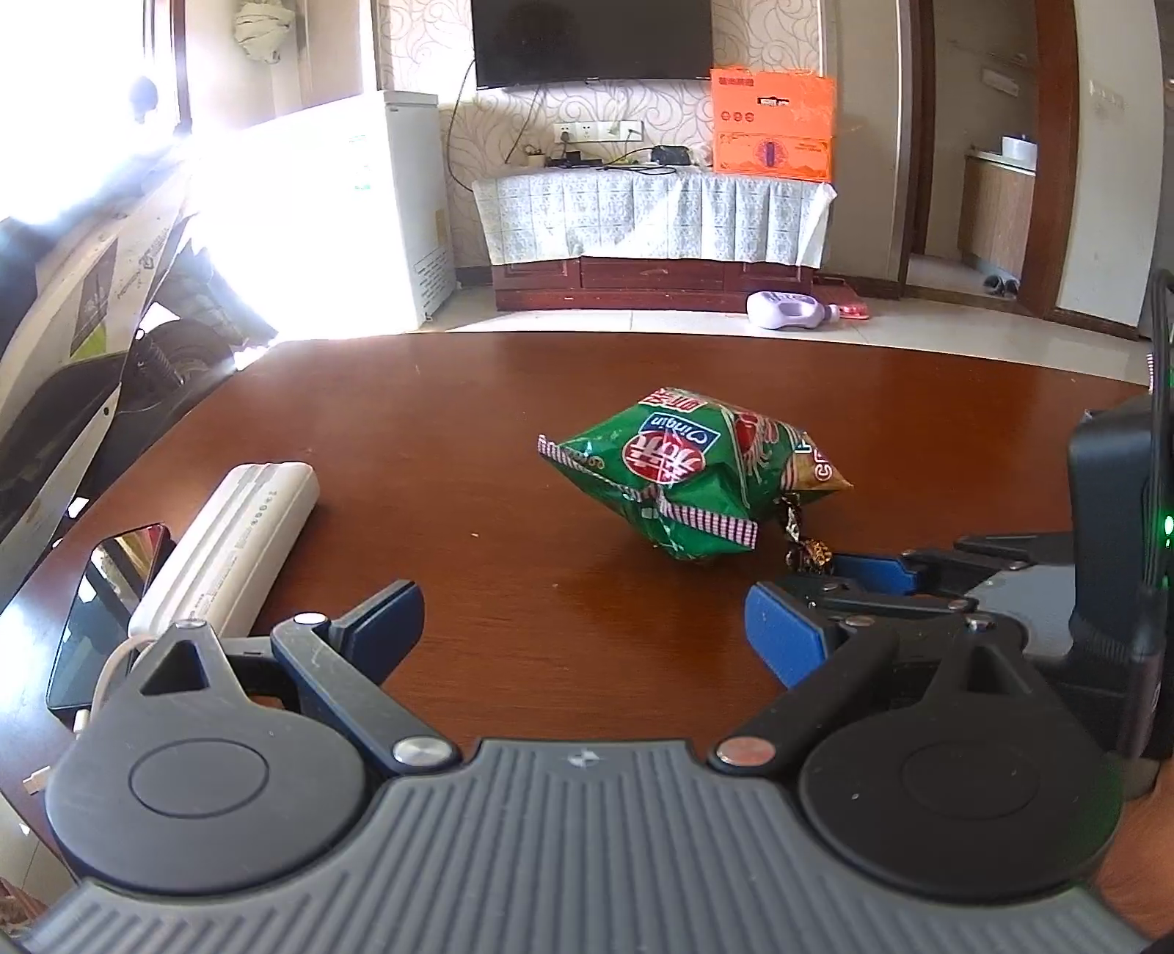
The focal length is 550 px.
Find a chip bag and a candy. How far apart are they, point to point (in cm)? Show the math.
Chip bag: pixel (690, 478), depth ≈ 22.8 cm
Candy: pixel (803, 547), depth ≈ 24.2 cm
Offset in the image plane ≈ 6.8 cm
Depth offset = 24.2 - 22.8 = 1.4 cm
Straight-line distance = √(offset in the image plane² + depth offset²) = √(6.8² + 1.4²) = 6.9 cm
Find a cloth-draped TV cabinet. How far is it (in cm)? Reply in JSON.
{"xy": [652, 219], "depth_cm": 169.6}
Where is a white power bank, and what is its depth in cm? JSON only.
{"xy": [227, 543], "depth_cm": 24.0}
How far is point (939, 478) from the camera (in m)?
0.313
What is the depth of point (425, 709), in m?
0.203
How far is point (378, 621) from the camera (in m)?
0.117
